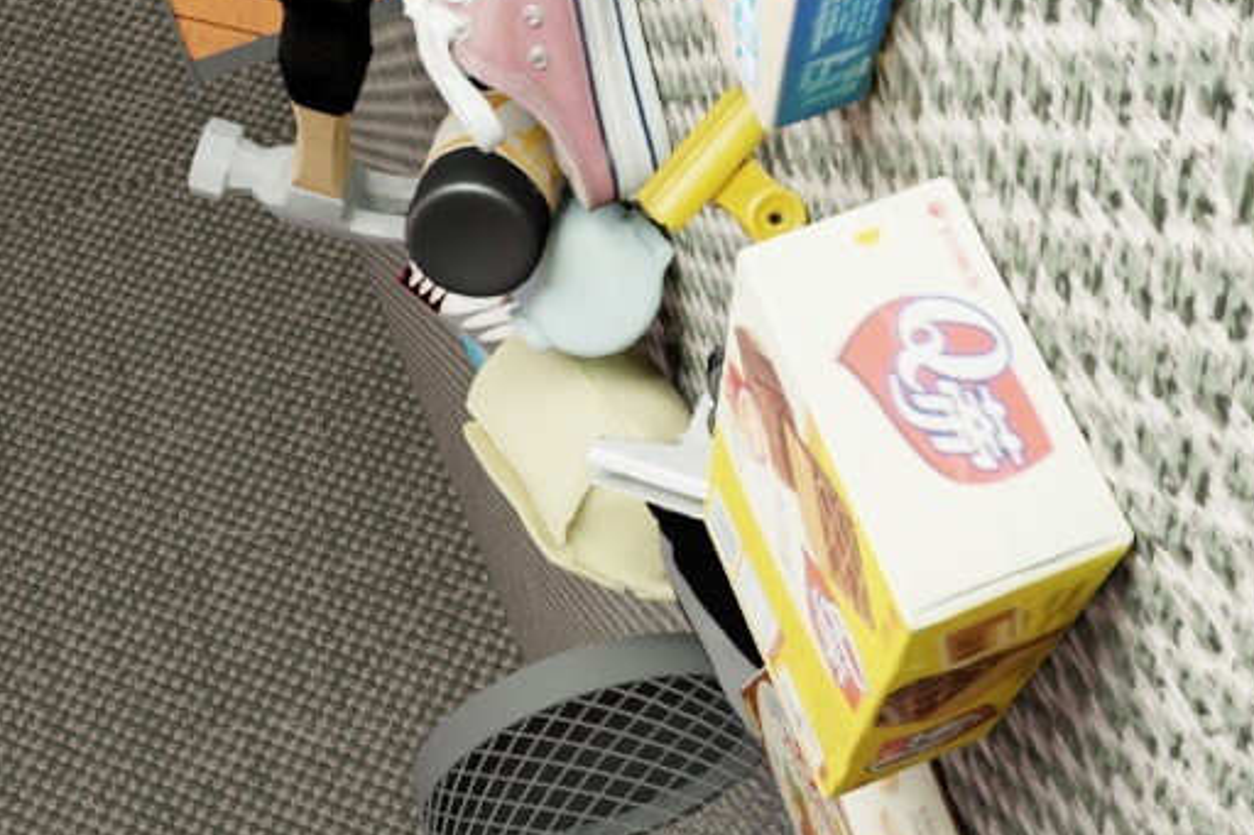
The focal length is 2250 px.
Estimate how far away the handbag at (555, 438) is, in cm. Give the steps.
Edge pixels: (633, 354), (633, 596)
True size ≈ 11.4 cm
Size in pixels = 596 - 354 = 242 px
Distance from the camera = focal length × true size / size in pixels = 2250 × 11.4 / 242 = 106.0 cm
